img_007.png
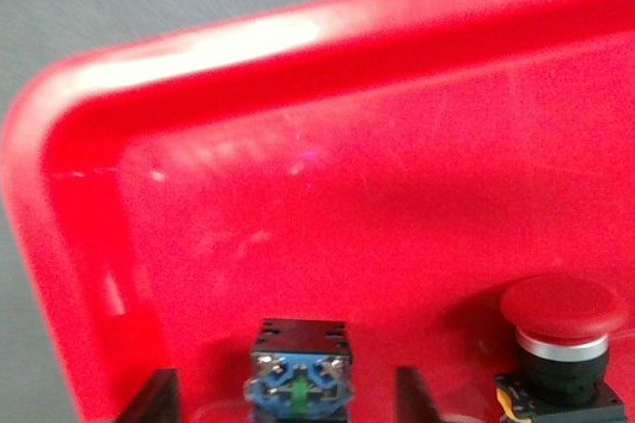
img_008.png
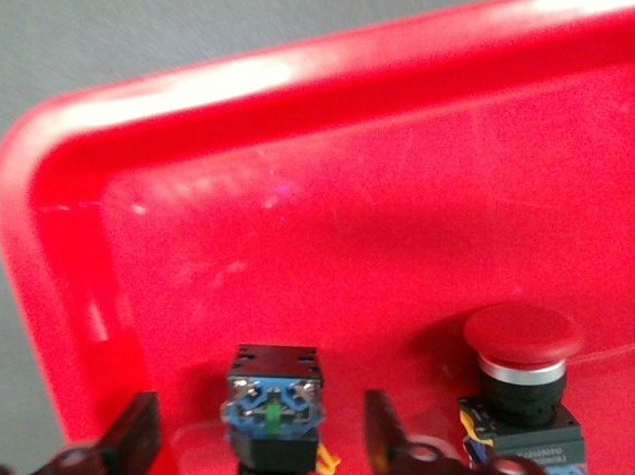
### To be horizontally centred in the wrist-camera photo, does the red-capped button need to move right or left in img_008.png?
left

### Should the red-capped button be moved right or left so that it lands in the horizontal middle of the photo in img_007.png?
left

